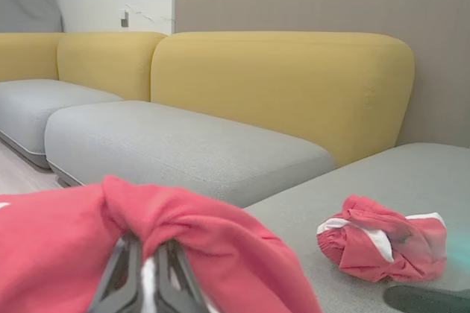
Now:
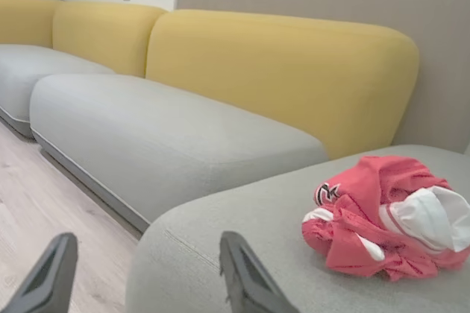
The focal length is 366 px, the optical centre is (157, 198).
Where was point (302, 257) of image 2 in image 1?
[316, 272]
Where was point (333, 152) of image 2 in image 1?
[340, 158]
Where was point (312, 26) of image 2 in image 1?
[306, 40]
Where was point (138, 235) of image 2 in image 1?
hidden
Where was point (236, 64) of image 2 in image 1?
[238, 81]
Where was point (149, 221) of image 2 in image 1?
hidden
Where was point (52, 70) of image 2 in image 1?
[63, 103]
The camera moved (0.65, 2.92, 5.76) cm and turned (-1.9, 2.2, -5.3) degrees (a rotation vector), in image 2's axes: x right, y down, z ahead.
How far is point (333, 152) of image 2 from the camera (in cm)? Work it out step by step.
Match in image 1: (340, 158)
Lens distortion: small
Corrected for the turn = (340, 158) rotated by (1.9, -2.2, 5.3) degrees = (327, 163)
Shift in y = 163 − 152 = 11 px
Pixels from centre = 163 − 198 = -35 px
Depth = (focal length × move down − pixels from centre × move ahead) / shift = (366 × 2.92 − (-35) × 5.76) / 11 = (1068.72 − (-201.6)) / 11 = 1270.32 / 11 = 115.5 cm
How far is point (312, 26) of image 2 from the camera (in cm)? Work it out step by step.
Match in image 1: (306, 40)
Lens distortion: small
Corrected for the turn = (306, 40) rotated by (1.9, -2.2, 5.3) degrees = (306, 42)
Shift in y = 42 − 26 = 16 px
Pixels from centre = 42 − 198 = -156 px
Depth = (focal length × move down − pixels from centre × move ahead) / shift = (366 × 2.92 − (-156) × 5.76) / 16 = (1068.72 − (-898.56)) / 16 = 1967.28 / 16 = 123.0 cm
